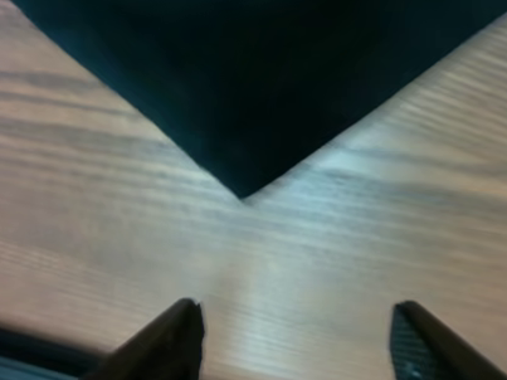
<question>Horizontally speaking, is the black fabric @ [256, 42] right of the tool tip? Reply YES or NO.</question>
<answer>NO.</answer>
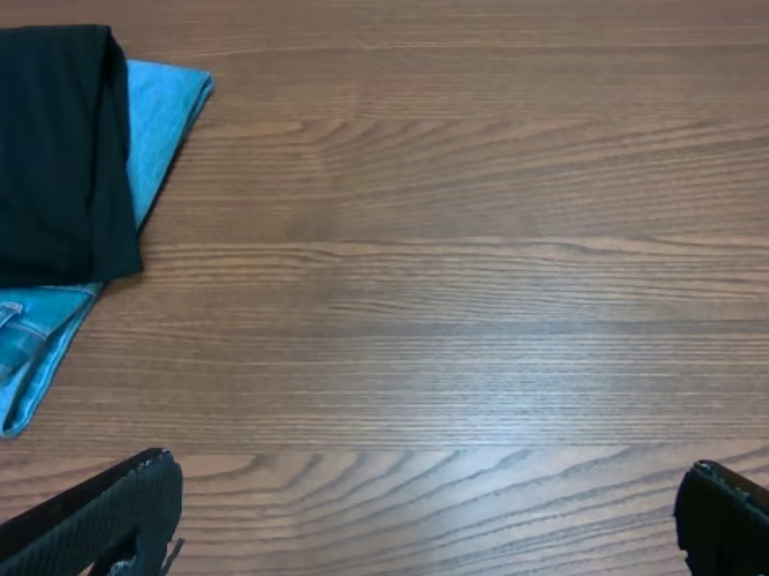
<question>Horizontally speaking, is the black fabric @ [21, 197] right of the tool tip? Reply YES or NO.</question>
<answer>NO.</answer>
